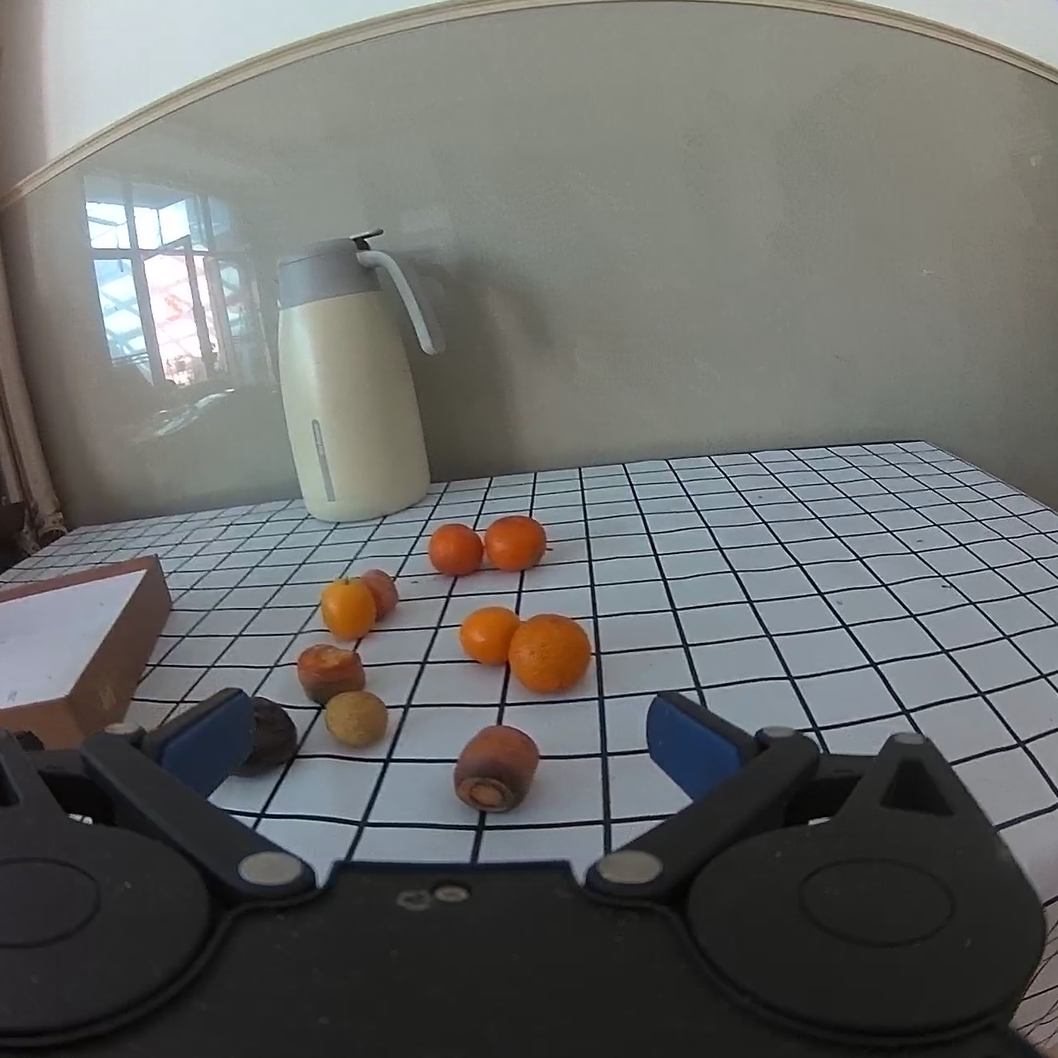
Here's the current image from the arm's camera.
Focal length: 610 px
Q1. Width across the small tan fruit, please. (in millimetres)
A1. 30

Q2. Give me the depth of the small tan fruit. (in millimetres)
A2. 266

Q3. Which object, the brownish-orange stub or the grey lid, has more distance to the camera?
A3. grey lid

